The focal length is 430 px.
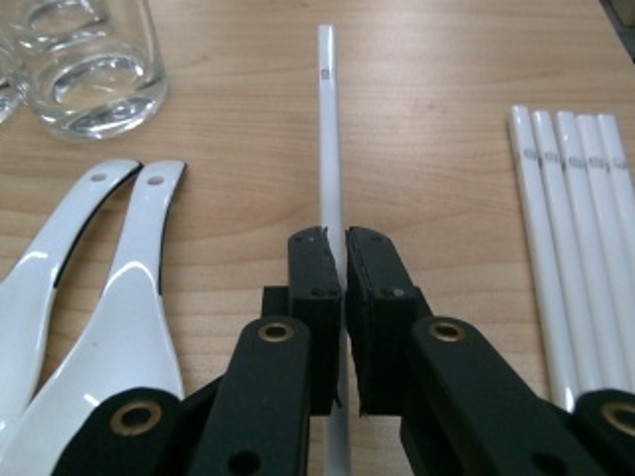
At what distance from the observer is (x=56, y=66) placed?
6.34 inches

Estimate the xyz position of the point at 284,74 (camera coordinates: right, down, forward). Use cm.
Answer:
(-1.7, -8.3, 21.8)

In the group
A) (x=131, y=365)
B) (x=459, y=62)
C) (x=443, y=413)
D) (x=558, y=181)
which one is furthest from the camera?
(x=459, y=62)

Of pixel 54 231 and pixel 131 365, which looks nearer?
pixel 131 365

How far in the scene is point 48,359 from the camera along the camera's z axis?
128 millimetres

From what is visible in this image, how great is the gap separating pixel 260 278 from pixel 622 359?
0.358 feet

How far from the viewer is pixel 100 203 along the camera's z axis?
0.15 m

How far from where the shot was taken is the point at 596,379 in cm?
12.1

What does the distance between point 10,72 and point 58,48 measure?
0.03 m

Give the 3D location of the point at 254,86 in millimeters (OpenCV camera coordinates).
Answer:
(-31, -75, 212)

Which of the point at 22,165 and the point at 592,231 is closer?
the point at 592,231

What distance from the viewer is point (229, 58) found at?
0.23m

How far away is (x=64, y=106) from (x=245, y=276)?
110 millimetres

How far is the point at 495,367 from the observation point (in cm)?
6.4

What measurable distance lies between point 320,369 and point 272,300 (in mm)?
17

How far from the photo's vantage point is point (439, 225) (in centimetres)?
15.9

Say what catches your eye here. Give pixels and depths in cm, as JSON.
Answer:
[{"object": "single white chopstick", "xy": [330, 149], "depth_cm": 12.1}]

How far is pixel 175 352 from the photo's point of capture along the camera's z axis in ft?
0.43
